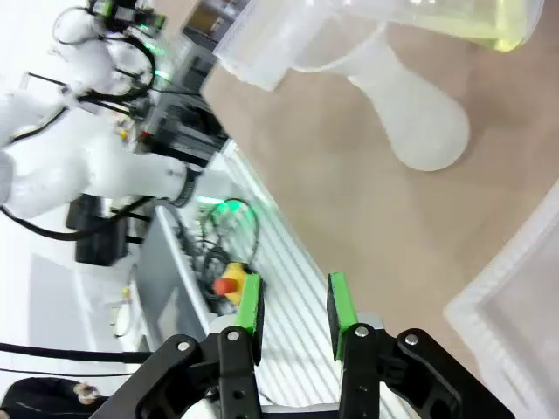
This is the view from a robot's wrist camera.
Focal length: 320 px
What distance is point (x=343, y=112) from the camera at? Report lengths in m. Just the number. 0.475
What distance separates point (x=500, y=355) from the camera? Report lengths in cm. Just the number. 25.0
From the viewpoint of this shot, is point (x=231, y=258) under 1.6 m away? yes
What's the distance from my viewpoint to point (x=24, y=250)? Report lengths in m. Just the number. 2.045
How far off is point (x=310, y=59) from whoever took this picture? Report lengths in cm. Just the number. 23.3
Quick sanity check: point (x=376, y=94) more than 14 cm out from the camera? yes
